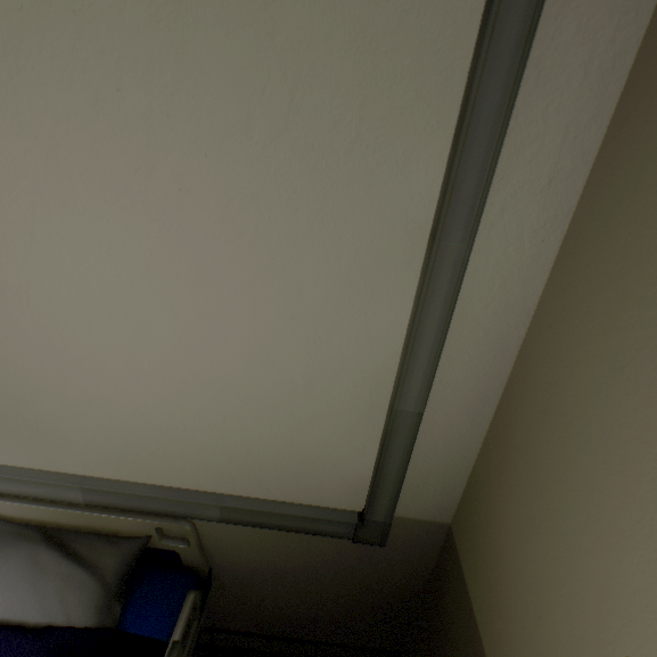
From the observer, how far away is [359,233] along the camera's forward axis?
0.93m

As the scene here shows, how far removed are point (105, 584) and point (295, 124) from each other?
1563mm

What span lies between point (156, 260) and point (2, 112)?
0.45m

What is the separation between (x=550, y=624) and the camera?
2.50 ft

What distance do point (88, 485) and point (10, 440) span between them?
31cm

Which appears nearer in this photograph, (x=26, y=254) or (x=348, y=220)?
(x=348, y=220)

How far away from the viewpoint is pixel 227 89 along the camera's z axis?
815 mm

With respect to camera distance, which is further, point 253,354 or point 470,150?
point 253,354

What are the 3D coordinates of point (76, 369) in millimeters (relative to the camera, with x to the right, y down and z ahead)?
(-791, 130, 1153)

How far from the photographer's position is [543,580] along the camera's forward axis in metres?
0.80

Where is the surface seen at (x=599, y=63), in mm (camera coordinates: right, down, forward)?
(565, -553, 757)

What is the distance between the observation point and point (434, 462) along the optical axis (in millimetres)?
1233

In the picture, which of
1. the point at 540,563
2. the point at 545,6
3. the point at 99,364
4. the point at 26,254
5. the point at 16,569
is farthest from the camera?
the point at 16,569

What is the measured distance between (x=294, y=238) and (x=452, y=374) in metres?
0.61

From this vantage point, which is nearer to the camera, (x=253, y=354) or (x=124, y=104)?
(x=124, y=104)

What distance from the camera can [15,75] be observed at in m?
0.83

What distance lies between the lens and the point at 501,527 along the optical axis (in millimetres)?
1002

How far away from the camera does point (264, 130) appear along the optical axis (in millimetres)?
845

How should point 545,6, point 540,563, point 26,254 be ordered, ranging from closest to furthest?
point 545,6 → point 540,563 → point 26,254

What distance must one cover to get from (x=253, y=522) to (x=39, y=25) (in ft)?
4.93

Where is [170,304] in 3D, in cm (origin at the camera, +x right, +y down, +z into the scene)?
(-45, -7, 104)

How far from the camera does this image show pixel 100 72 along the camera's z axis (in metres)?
0.82

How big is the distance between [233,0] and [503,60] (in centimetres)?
56
